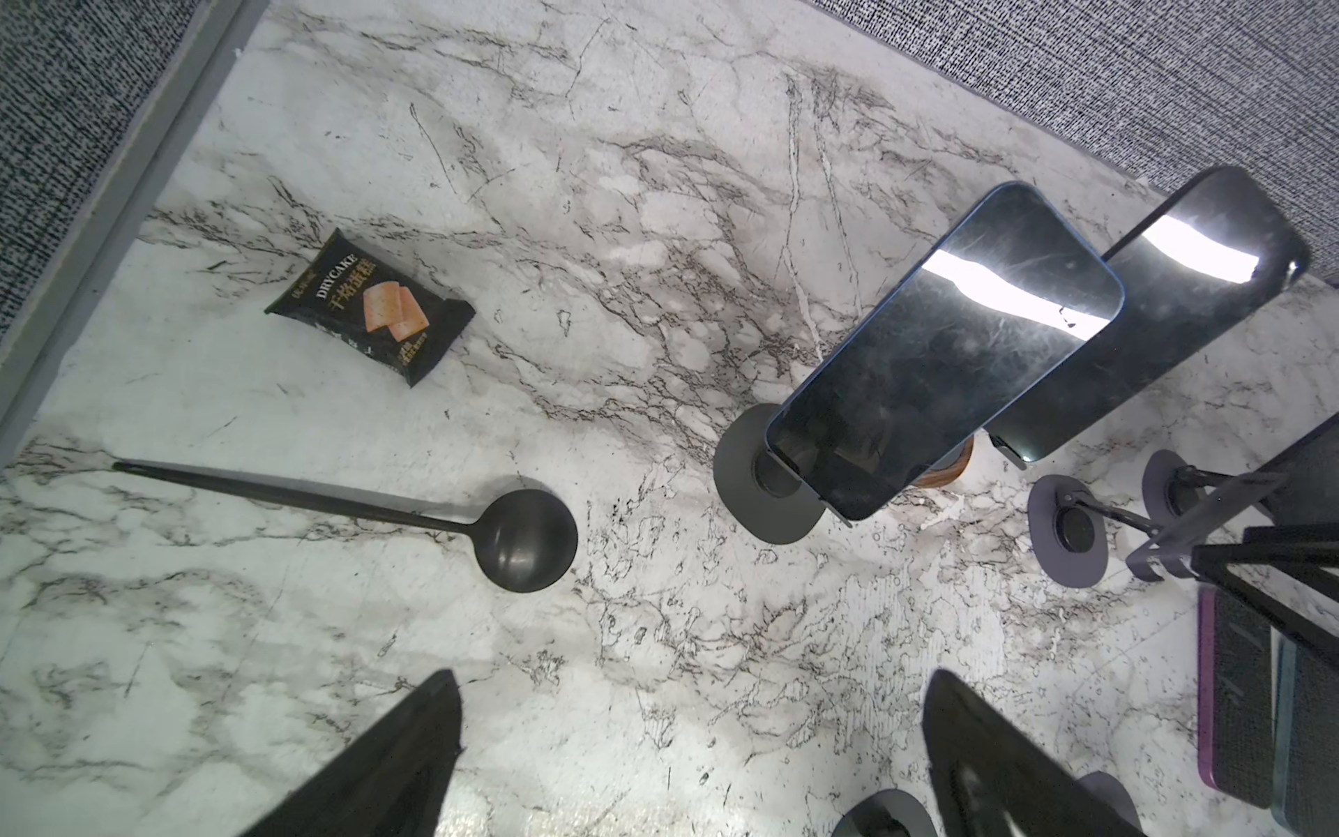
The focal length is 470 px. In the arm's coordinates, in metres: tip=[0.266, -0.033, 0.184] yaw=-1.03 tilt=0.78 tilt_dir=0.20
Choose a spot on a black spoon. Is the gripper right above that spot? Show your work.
Black spoon: pixel (523, 533)
Going straight down, the gripper lands at: (585, 609)
Gap right in the image ~ -0.034 m
Gap up in the image ~ 0.036 m
Image right, in the arm's axes = (cos(yaw), sin(yaw)) = (cos(-1.03), sin(-1.03)) = (0.515, -0.857)
Image up, in the arm's axes = (-sin(yaw), cos(yaw)) = (0.857, 0.515)
Move = gap right * image right + gap up * image up = -0.034 * (0.515, -0.857) + 0.036 * (0.857, 0.515) = (0.013, 0.048) m
New position = tip + move = (0.266, -0.033) + (0.013, 0.048) = (0.279, 0.015) m
Distance to move = sqrt(0.013**2 + 0.048**2) = 0.050 m
Lined up (within 0.02 m)? 0.050 >= 0.02, so no
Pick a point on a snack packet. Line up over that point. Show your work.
Snack packet: pixel (351, 294)
Going straight down, the gripper lands at: (585, 609)
Gap right in the image ~ -0.124 m
Gap up in the image ~ 0.142 m
Image right, in the arm's axes = (cos(yaw), sin(yaw)) = (cos(-1.03), sin(-1.03)) = (0.515, -0.857)
Image up, in the arm's axes = (-sin(yaw), cos(yaw)) = (0.857, 0.515)
Move = gap right * image right + gap up * image up = -0.124 * (0.515, -0.857) + 0.142 * (0.857, 0.515) = (0.058, 0.179) m
New position = tip + move = (0.266, -0.033) + (0.058, 0.179) = (0.324, 0.146) m
Distance to move = sqrt(0.058**2 + 0.179**2) = 0.188 m
Already lined up (within 0.02 m)? 0.188 >= 0.02, so no
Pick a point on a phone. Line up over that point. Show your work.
Phone: pixel (1011, 294)
Going straight down, the gripper lands at: (585, 609)
Gap right in the image ~ 0.144 m
Gap up in the image ~ 0.120 m
Image right, in the arm's axes = (cos(yaw), sin(yaw)) = (cos(-1.03), sin(-1.03)) = (0.515, -0.857)
Image up, in the arm's axes = (-sin(yaw), cos(yaw)) = (0.857, 0.515)
Move = gap right * image right + gap up * image up = 0.144 * (0.515, -0.857) + 0.120 * (0.857, 0.515) = (0.177, -0.062) m
New position = tip + move = (0.266, -0.033) + (0.177, -0.062) = (0.443, -0.095) m
Distance to move = sqrt(0.177**2 + (-0.062)**2) = 0.188 m
Already lined up (within 0.02 m)? 0.188 >= 0.02, so no
